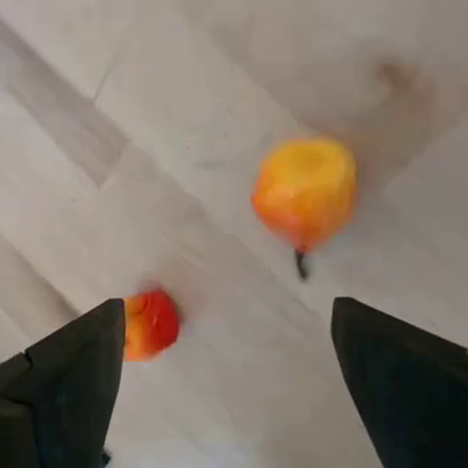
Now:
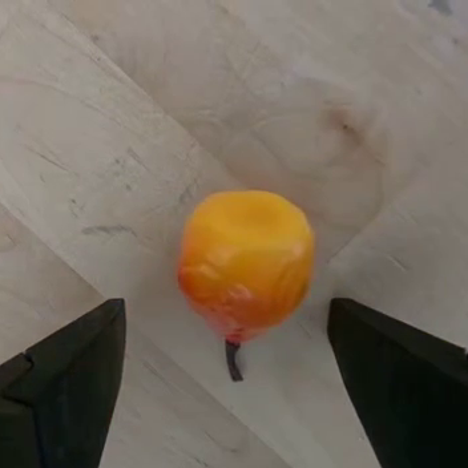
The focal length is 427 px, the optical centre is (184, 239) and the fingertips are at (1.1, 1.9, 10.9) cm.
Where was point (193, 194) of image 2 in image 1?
[271, 138]
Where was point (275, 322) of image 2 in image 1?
[332, 235]
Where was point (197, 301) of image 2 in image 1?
[267, 223]
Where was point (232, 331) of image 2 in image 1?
[298, 244]
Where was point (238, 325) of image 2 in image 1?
[300, 240]
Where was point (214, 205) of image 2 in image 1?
[280, 152]
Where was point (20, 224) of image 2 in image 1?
[151, 161]
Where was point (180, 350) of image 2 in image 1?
[262, 252]
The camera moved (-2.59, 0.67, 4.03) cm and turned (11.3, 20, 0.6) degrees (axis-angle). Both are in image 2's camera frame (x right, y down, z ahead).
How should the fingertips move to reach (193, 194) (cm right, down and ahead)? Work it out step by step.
In image 1: (271, 138)
Lens distortion: small
With the camera's turn undone = (271, 138) rotated by (-11.3, -20, -0.6) degrees = (119, 225)
Shift in x = 119 − 193 = -74 px
Pixels from centre = 119 − 184 = -65 px
Depth = (focal length × move right − pixels from centre × move ahead) ÷ shift = (427 × (-2.59) − (-65) × 4.03) ÷ (-74) = (-1105.93 − (-261.95)) ÷ (-74) = -843.98 ÷ (-74) = 11.4 cm
Right of the camera = (x − centre x) × depth ÷ focal length = (193 − 184) × 11.4 ÷ 427 = 0.2 cm
Down from the camera = (y − centre y) × depth ÷ focal length = (194 − 239) × 11.4 ÷ 427 = -1.2 cm
Offset = (right, down, depth) − fingertips = (0.2, -1.2, 11.4) − (1.1, 1.9, 10.9) = (-0.9, -3.1, 0.5) cm
Between the fingers? no
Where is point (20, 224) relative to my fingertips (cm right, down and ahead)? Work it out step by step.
In image 1: (151, 161)
Lens distortion: small
With the camera's turn undone = (151, 161) rotated by (-11.3, -20, -0.6) degrees = (-9, 245)
Shift in x = -9 − 20 = -29 px
Pixels from centre = -9 − 184 = -193 px
Depth = (focal length × move right − pixels from centre × move ahead) ÷ shift = (427 × (-2.59) − (-193) × 4.03) ÷ (-29) = (-1105.93 − (-777.79)) ÷ (-29) = -328.14 ÷ (-29) = 11.3 cm
Right of the camera = (x − centre x) × depth ÷ focal length = (20 − 184) × 11.3 ÷ 427 = -4.3 cm
Down from the camera = (y − centre y) × depth ÷ focal length = (224 − 239) × 11.3 ÷ 427 = -0.4 cm
Offset = (right, down, depth) − fingertips = (-4.3, -0.4, 11.3) − (1.1, 1.9, 10.9) = (-5.4, -2.3, 0.4) cm
Between the fingers? no
